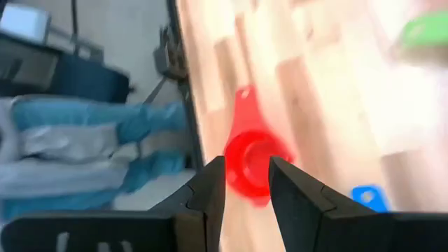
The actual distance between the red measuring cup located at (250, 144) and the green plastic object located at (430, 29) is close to 0.22 meters.
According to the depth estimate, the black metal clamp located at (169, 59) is 0.35 meters from the camera.
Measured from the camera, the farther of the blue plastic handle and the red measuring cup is the red measuring cup.
